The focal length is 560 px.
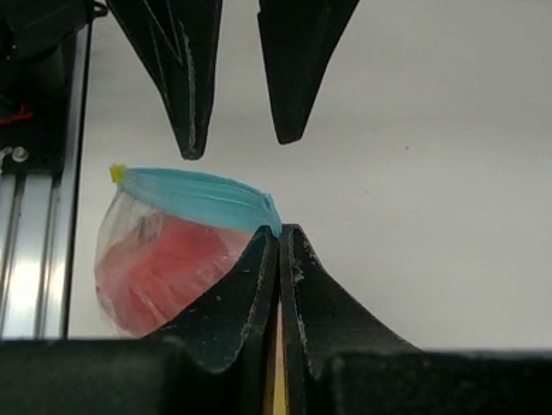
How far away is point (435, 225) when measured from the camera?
548 millimetres

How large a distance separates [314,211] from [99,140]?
21.5cm

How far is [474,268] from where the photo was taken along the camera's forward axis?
1.736ft

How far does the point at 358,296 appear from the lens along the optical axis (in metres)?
0.49

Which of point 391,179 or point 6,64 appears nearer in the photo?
point 6,64

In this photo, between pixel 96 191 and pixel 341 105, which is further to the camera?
pixel 341 105

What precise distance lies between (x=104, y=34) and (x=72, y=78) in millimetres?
77

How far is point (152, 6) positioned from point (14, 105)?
37.2cm

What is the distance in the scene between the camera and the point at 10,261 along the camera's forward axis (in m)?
0.45

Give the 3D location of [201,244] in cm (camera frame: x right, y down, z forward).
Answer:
(-2.6, 1.3, 19.7)

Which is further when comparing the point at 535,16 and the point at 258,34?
the point at 535,16

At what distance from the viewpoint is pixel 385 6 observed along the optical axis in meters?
0.73

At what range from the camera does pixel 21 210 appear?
0.47m

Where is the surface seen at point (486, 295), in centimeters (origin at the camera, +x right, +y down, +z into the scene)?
(19.5, 8.1, 51.5)

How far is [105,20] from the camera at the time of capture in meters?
0.62

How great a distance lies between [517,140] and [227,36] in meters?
0.36

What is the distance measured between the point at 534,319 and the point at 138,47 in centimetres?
44.9

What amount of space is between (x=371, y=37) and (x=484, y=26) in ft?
0.61

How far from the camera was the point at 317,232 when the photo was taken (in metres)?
0.52

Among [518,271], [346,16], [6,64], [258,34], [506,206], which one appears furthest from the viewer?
[258,34]

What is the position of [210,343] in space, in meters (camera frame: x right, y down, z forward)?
(-0.009, 0.018, 0.077)

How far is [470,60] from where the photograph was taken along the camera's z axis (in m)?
0.70

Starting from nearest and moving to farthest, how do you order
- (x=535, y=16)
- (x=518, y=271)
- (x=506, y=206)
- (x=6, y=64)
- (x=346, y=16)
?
1. (x=346, y=16)
2. (x=6, y=64)
3. (x=518, y=271)
4. (x=506, y=206)
5. (x=535, y=16)
